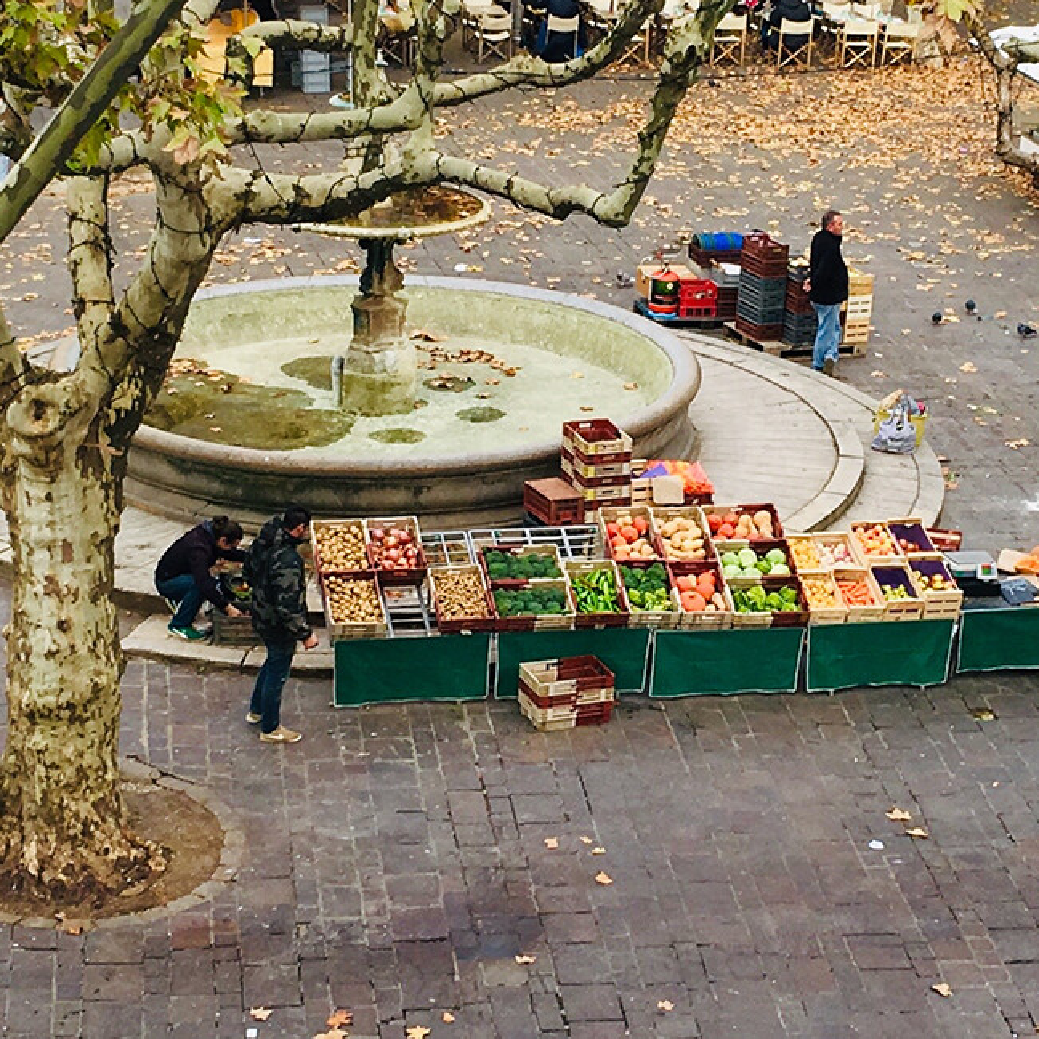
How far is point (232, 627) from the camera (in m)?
11.61
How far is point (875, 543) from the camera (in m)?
11.93
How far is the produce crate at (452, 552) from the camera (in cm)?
1201.6
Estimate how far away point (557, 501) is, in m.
12.40
